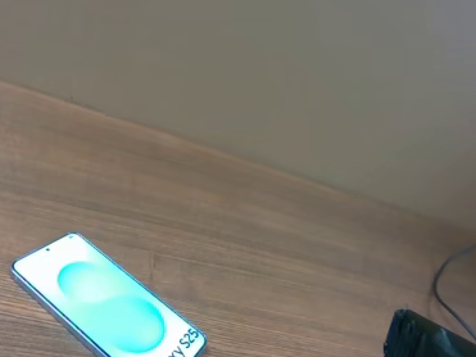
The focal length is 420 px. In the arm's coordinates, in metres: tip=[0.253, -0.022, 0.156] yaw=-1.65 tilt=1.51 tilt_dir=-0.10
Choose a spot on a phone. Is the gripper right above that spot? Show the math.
Phone: pixel (128, 326)
Going straight down, the gripper lands: below the picture
Gap right in the picture: about 0.021 m
Gap up in the picture: about 0.146 m
Picture right, in the arm's axes = (cos(yaw), sin(yaw)) = (cos(-1.65), sin(-1.65)) = (-0.079, -0.997)
Picture up, in the arm's axes = (-sin(yaw), cos(yaw)) = (0.997, -0.079)
Move = gap right * picture right + gap up * picture up = 0.021 * (-0.079, -0.997) + 0.146 * (0.997, -0.079) = (0.144, -0.032) m
New position = tip + move = (0.253, -0.022) + (0.144, -0.032) = (0.397, -0.054) m
Length of the move = sqrt(0.144^2 + (-0.032)^2) = 0.148 m
Lined up (within 0.02 m)? 0.148 >= 0.02, so no
